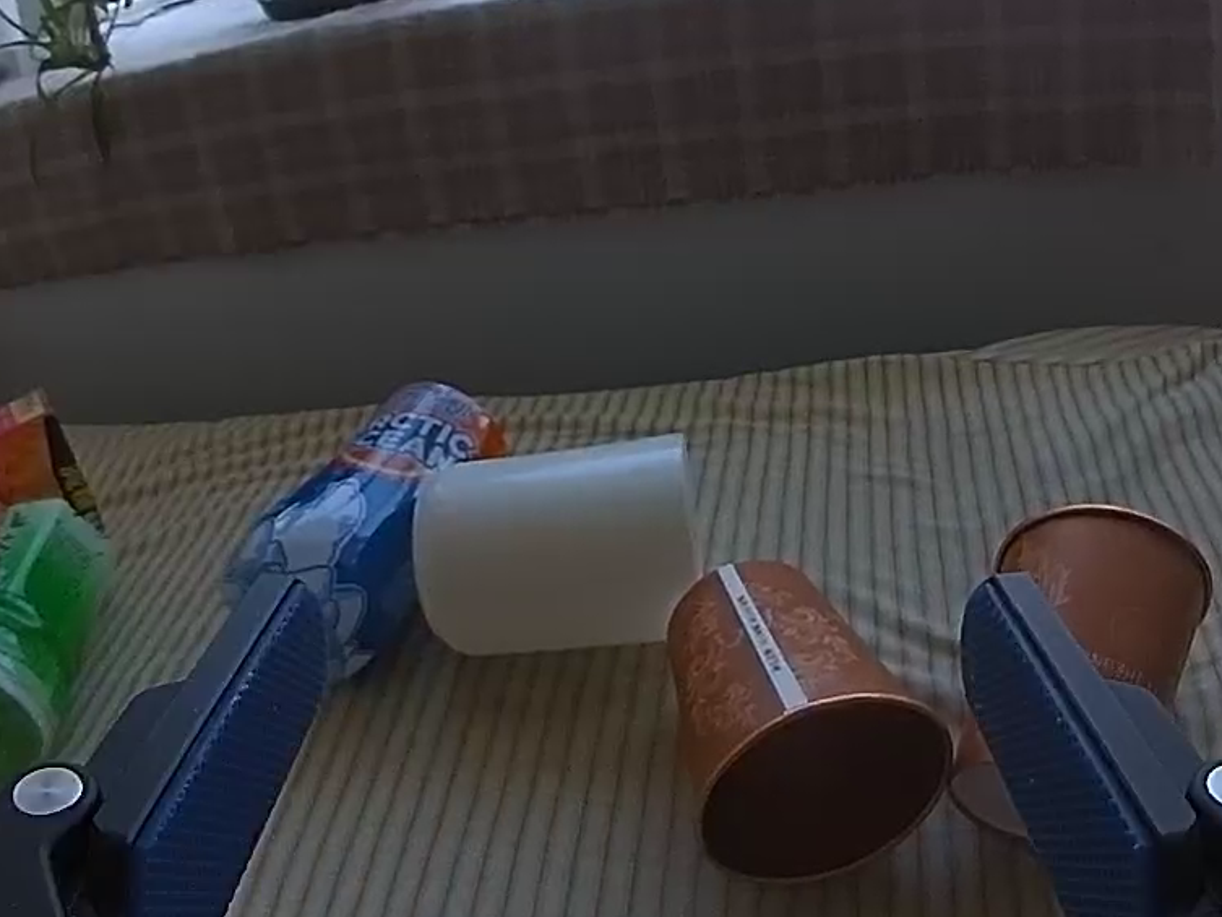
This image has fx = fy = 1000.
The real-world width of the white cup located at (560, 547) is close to 94 millimetres.
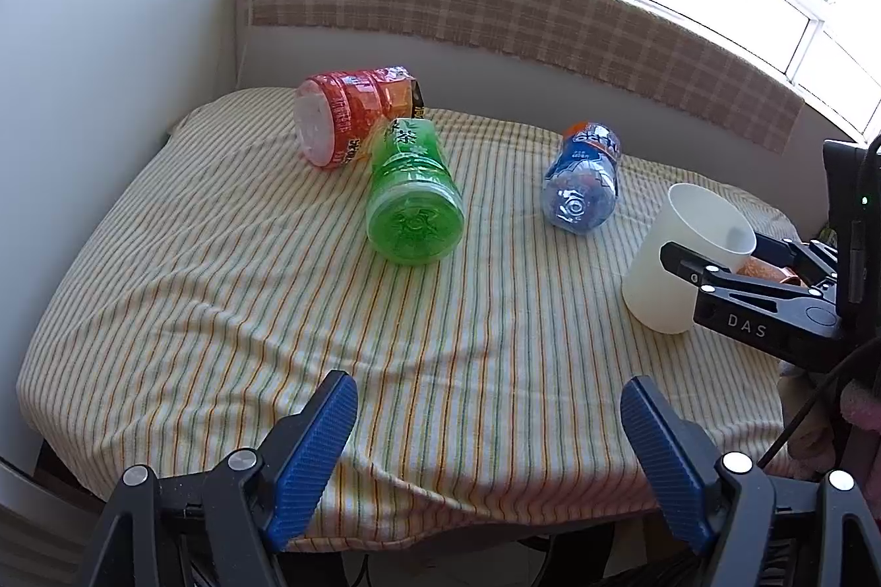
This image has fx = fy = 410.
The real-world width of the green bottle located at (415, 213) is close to 56 millimetres.
